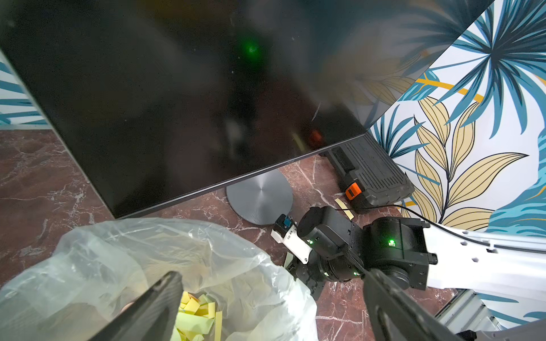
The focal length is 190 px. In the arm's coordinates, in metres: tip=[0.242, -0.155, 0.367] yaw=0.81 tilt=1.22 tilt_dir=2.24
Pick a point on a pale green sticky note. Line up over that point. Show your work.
Pale green sticky note: at (194, 323)
Where the gripper would land: (207, 326)
Gap right in the picture ≈ -0.020 m
Gap up in the picture ≈ 0.003 m
Picture right, in the arm's axes = (cos(yaw), sin(yaw)) = (cos(0.81), sin(0.81)) = (0.689, 0.724)
Picture up, in the arm's axes = (-sin(yaw), cos(yaw)) = (-0.724, 0.689)
Move = gap right * picture right + gap up * picture up = -0.020 * (0.689, 0.724) + 0.003 * (-0.724, 0.689) = (-0.016, -0.012) m
New position = tip + move = (0.242, -0.155) + (-0.016, -0.012) = (0.226, -0.167) m
Length of the move = sqrt((-0.016)^2 + (-0.012)^2) = 0.02000 m
Already lined up (within 0.02 m)? 0.02000 >= 0.02, so no
